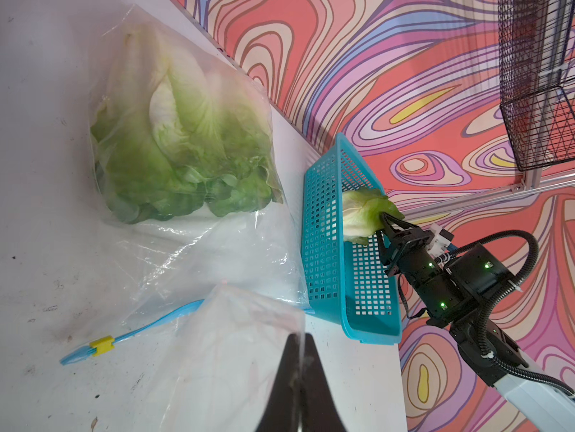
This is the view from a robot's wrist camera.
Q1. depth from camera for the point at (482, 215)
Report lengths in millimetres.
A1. approximately 770 millimetres

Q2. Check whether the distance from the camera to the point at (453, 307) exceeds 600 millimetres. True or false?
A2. false

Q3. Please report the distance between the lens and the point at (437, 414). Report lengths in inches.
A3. approximately 26.6 inches

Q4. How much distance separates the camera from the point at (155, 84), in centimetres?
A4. approximately 21.5 centimetres

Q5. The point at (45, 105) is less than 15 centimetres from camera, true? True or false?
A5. false

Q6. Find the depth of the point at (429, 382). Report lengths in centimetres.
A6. approximately 71.1 centimetres

